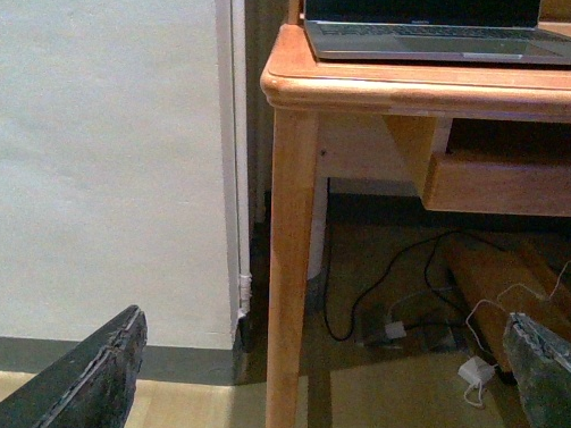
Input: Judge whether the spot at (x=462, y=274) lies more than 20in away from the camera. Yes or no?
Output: yes
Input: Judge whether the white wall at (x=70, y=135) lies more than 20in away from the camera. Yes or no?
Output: yes
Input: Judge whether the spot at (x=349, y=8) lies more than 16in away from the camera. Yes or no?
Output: yes
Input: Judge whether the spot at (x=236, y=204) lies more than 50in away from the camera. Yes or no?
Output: no
